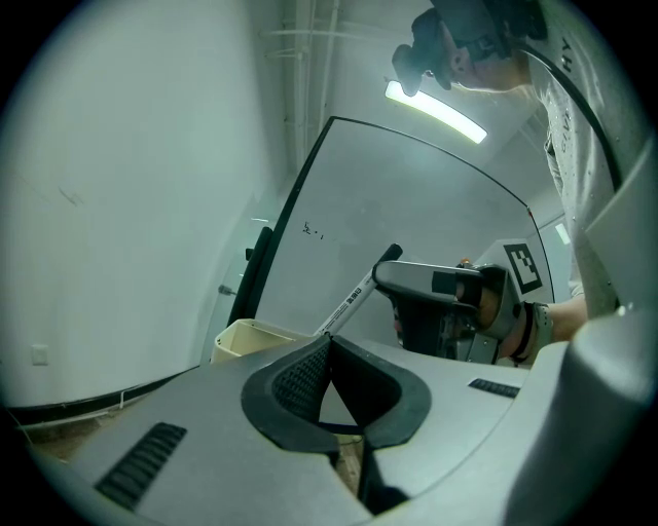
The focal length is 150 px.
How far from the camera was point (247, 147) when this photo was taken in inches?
51.16

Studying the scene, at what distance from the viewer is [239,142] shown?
115.5 centimetres

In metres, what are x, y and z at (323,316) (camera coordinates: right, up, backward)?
(-0.009, -0.096, -0.262)

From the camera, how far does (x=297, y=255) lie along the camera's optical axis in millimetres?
294

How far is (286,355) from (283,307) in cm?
19.8

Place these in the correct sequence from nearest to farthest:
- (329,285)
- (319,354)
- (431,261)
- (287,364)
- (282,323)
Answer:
(287,364), (319,354), (282,323), (329,285), (431,261)

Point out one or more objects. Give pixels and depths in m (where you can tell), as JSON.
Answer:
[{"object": "box", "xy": [248, 334], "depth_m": 0.192}, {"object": "marker", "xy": [355, 297]}]

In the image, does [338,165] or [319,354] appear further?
[338,165]

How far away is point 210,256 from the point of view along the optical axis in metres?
1.181

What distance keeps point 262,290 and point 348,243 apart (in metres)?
0.187

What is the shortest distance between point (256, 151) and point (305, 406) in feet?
6.933

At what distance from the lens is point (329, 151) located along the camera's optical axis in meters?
0.411

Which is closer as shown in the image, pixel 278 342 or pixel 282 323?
pixel 278 342

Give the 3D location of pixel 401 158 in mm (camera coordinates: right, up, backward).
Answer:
(245, 350, -439)

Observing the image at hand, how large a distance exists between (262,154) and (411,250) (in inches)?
82.11

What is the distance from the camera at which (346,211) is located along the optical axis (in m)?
0.340

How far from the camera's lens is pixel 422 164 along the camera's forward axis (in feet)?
1.455

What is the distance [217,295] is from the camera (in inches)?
48.25
